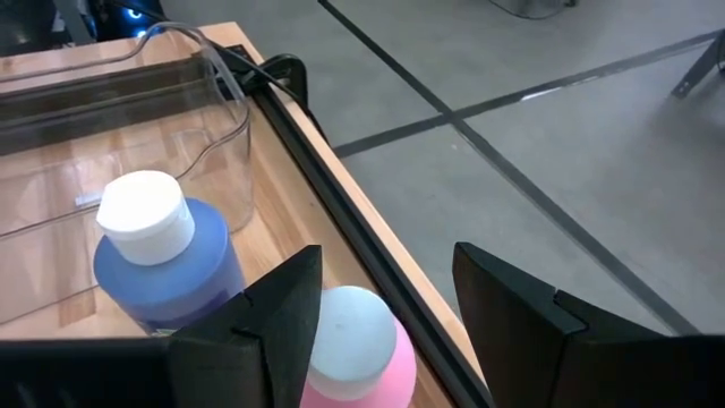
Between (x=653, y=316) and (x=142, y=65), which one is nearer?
(x=142, y=65)

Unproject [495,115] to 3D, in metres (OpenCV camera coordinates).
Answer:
(0.689, -0.439, 1.880)

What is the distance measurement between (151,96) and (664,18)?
3775 mm

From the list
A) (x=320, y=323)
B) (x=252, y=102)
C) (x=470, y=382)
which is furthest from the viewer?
(x=252, y=102)

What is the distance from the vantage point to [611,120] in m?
1.930

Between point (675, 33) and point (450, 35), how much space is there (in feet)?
5.701

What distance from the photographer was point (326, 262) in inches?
11.76

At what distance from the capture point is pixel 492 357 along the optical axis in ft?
0.273

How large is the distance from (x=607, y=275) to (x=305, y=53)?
184.8cm

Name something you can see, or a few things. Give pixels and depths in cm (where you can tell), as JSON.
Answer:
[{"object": "blue bottle", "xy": [164, 266], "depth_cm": 13.3}, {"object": "clear bin", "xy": [114, 136]}]

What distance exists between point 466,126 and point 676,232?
3.157 ft

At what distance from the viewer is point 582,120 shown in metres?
1.910

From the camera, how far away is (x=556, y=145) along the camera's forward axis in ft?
5.781

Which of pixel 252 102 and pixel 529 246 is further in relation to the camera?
pixel 529 246

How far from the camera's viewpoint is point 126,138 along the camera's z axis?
37.0 cm

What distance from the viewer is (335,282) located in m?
0.287

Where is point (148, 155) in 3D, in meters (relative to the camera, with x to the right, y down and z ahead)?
(-0.206, -0.044, 0.357)

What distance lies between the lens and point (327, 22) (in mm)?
2426
